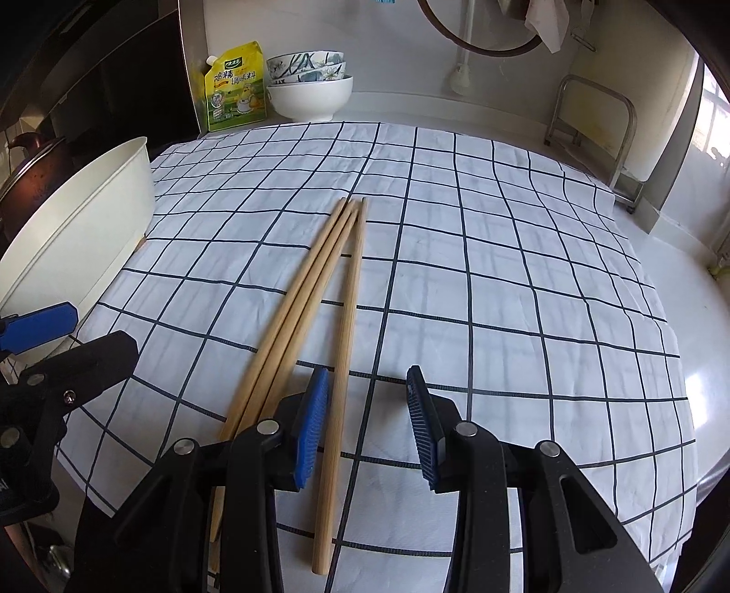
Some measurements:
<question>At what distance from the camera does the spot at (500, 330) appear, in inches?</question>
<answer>The camera is 5.6 inches from the spot at (500, 330).</answer>
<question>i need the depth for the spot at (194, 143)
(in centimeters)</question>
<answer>Estimated at 32.7 centimeters.</answer>
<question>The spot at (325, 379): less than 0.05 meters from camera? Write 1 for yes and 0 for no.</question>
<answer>0</answer>
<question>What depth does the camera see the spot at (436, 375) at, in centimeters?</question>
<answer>Close to 12.9 centimeters.</answer>
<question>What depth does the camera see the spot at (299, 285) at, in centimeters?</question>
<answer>It's 15.6 centimeters away.</answer>
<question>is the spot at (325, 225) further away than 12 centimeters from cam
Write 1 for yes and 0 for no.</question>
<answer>1</answer>
